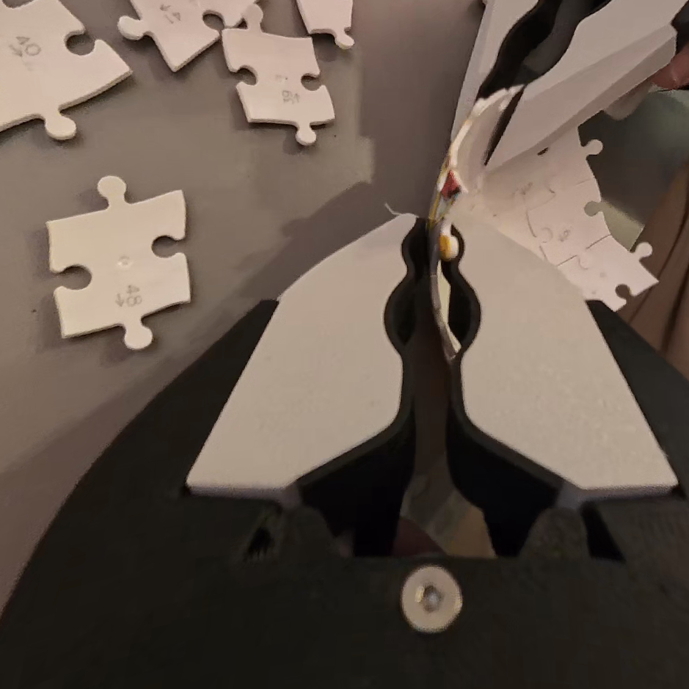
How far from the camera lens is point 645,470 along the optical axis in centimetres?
6.2

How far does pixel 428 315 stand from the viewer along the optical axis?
16.2cm

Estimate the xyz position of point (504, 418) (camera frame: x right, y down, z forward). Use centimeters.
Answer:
(2.4, 1.0, 7.2)

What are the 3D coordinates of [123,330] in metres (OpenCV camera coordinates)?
(-0.049, -0.006, 0.127)

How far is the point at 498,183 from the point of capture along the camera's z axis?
15.7cm

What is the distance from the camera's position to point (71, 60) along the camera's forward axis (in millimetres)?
119

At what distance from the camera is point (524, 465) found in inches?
2.59

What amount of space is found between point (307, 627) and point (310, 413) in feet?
0.10

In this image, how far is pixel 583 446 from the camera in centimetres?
6.6

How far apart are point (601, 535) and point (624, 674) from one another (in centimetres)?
1.6

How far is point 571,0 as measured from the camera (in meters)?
0.14

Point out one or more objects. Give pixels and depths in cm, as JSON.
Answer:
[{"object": "grey tabletop", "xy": [260, 165], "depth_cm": 13.9}, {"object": "curved puzzle shell", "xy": [565, 223], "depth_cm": 16.7}]

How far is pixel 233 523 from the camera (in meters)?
0.07
